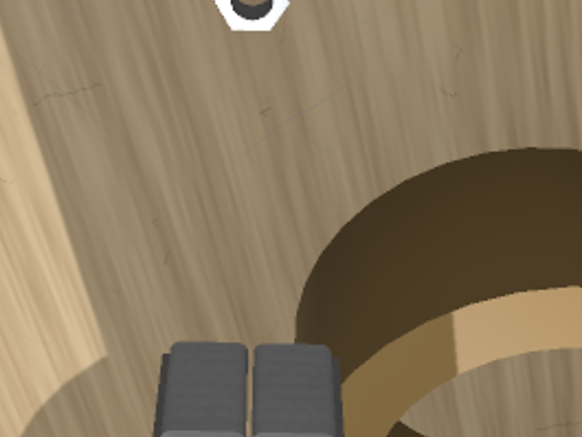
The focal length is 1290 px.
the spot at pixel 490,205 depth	0.263 meters.
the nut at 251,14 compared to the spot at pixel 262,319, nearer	The nut at 251,14.
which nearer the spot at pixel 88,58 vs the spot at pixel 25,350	The spot at pixel 88,58.
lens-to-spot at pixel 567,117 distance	0.273 meters.
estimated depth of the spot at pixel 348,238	0.284 meters.
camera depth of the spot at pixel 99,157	0.278 meters.
